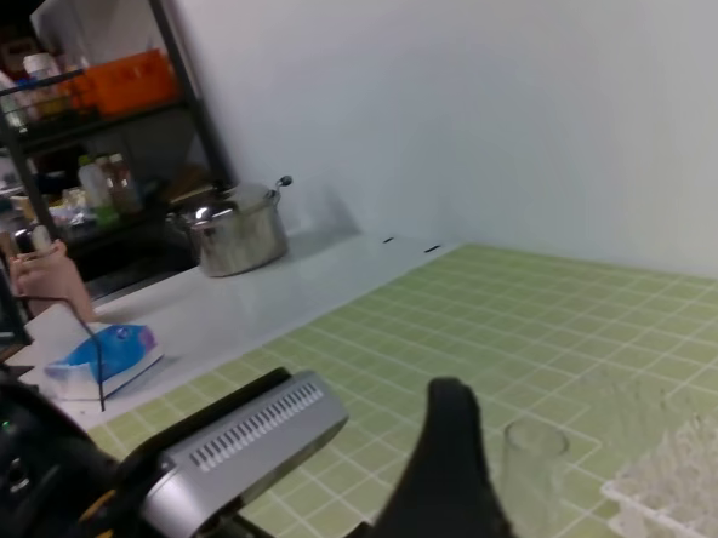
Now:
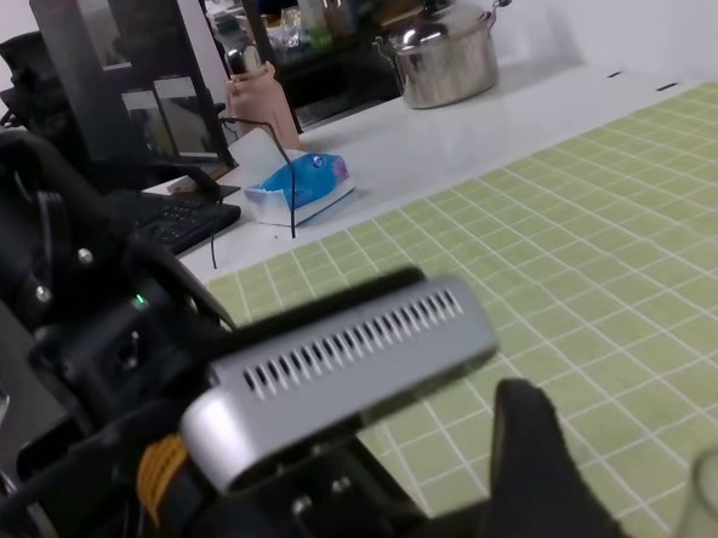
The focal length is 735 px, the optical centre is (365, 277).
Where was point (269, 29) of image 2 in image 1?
[52, 208]
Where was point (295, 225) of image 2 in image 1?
[104, 398]
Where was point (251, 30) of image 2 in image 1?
[33, 210]
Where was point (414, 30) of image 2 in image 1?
[206, 208]
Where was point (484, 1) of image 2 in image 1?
[268, 181]
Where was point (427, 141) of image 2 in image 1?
[230, 306]
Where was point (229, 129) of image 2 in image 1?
[21, 307]
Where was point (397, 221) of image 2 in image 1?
[213, 382]
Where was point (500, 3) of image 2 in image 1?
[282, 182]
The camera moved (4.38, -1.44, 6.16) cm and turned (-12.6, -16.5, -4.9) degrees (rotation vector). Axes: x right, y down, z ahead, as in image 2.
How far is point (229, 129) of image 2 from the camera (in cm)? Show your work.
Match in image 1: (21, 307)
Lens distortion: small
Corrected for the turn = (21, 307) rotated by (12.6, 16.5, 4.9) degrees = (256, 128)
Disparity in x = 256 - 229 = 27 px
Pixels from centre = 256 - 365 = -109 px
Depth = (focal length * move right - pixels from centre * move ahead) / disparity = (735 * 4.38 - (-109) * 6.16) / 27 = (3219.3 - (-671.44)) / 27 = 3890.74 / 27 = 144.1 cm
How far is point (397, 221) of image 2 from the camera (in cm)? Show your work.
Match in image 1: (213, 382)
Lens distortion: small
Corrected for the turn = (213, 382) rotated by (12.6, 16.5, 4.9) degrees = (426, 214)
Disparity in x = 426 - 397 = 29 px
Pixels from centre = 426 - 365 = 61 px
Depth = (focal length * move right - pixels from centre * move ahead) / disparity = (735 * 4.38 - 61 * 6.16) / 29 = (3219.3 - 375.76) / 29 = 2843.54 / 29 = 98.1 cm
